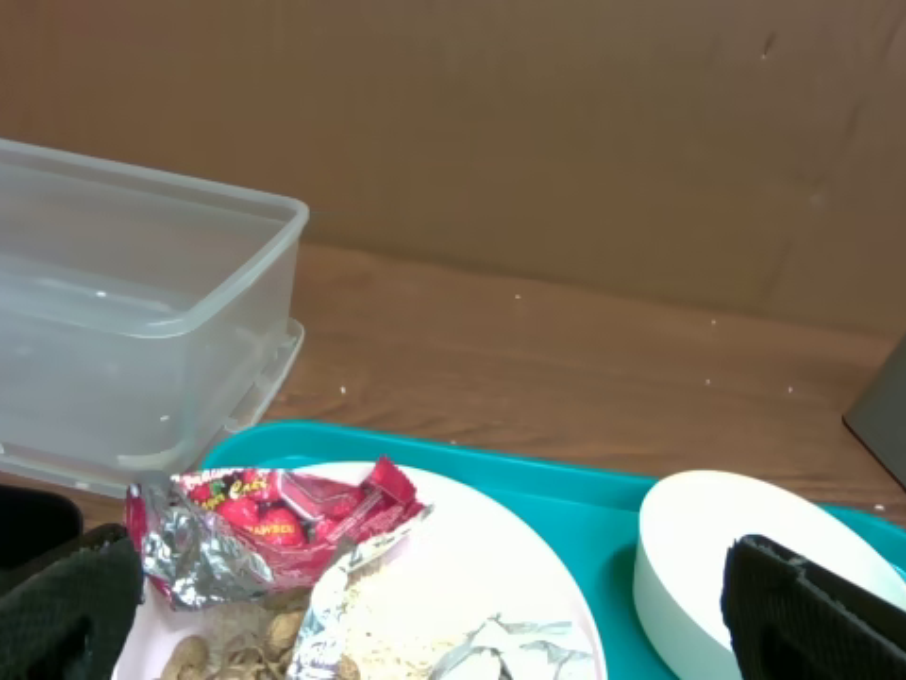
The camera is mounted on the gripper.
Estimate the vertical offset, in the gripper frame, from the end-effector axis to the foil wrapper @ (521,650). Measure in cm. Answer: You'd move 11.7 cm down.
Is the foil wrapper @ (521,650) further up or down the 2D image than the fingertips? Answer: The foil wrapper @ (521,650) is further down in the 2D image.
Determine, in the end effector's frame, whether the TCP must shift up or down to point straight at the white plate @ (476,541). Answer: Go down.
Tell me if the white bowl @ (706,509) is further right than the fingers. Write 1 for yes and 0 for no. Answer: 1
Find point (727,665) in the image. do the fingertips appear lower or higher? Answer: The fingertips are higher in the image.
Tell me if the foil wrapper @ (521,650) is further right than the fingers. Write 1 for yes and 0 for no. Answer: 1
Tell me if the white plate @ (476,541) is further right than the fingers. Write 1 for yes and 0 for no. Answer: 1
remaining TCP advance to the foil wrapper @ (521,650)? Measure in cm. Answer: The foil wrapper @ (521,650) is 7.2 cm ahead.
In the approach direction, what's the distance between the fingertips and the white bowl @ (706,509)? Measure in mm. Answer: 161 mm more.
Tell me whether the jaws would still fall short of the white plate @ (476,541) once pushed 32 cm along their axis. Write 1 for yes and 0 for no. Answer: 0
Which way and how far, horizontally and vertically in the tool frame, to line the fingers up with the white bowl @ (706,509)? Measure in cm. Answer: The gripper should go 13.3 cm right and 13.2 cm down.
